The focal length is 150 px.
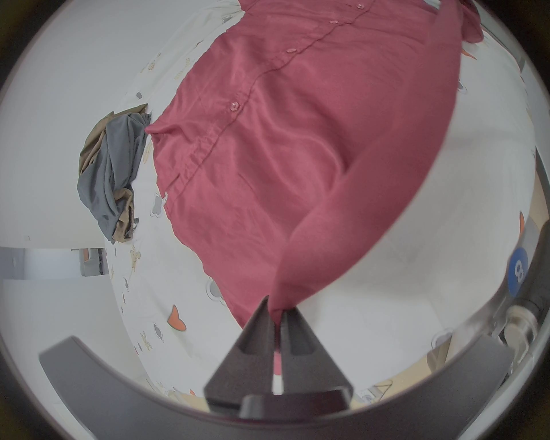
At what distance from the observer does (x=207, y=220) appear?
0.469 feet

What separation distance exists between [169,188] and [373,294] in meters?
0.257

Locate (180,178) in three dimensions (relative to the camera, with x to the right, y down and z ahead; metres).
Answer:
(-0.124, -0.056, 0.170)

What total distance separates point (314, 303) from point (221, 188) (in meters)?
0.132

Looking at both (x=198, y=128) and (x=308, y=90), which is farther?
(x=198, y=128)

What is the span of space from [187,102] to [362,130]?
0.929 feet

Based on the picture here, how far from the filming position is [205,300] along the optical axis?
0.156 meters

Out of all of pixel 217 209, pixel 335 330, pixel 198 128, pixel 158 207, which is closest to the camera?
pixel 335 330

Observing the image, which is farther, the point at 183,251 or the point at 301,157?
the point at 183,251

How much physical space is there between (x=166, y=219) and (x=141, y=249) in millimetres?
136

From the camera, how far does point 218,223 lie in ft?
0.451

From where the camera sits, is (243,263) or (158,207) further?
(158,207)

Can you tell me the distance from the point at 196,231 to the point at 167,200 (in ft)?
0.277

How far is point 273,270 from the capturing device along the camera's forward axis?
0.115 metres

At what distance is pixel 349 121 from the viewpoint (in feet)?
0.308

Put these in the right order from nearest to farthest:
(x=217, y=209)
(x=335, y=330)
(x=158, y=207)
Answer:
(x=335, y=330)
(x=217, y=209)
(x=158, y=207)

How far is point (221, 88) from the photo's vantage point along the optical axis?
159mm

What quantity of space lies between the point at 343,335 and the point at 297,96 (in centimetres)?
20.9

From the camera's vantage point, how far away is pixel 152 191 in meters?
0.225

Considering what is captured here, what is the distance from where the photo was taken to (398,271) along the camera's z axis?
0.083 meters

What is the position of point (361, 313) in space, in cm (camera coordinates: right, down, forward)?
(6.5, 7.0, 9.1)

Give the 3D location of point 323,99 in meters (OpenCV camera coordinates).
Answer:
(0.042, -0.106, 0.103)

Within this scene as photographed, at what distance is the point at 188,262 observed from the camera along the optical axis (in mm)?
169
